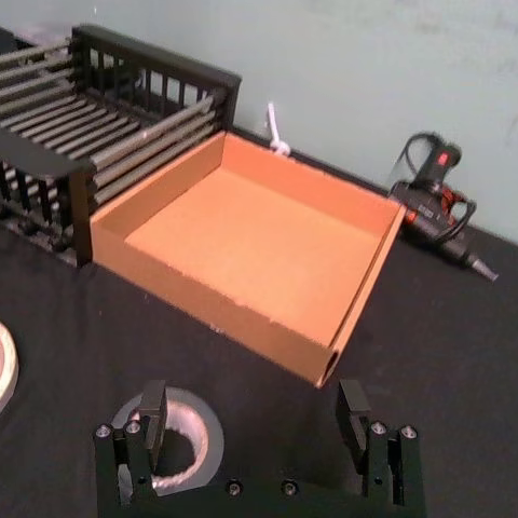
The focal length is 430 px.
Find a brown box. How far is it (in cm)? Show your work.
Pixel: (255, 242)
Edge pixels: (148, 179), (365, 299)
Apparent size = sqrt((365 - 148)**2 + (299 - 179)**2) = 248 px
Real size ~ 20.0 cm
Distance = focal length * real size / apparent size = 430 * 20.0 / 248 = 34.7 cm
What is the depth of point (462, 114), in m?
0.431
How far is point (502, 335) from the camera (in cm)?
34.6
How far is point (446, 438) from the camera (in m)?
0.267
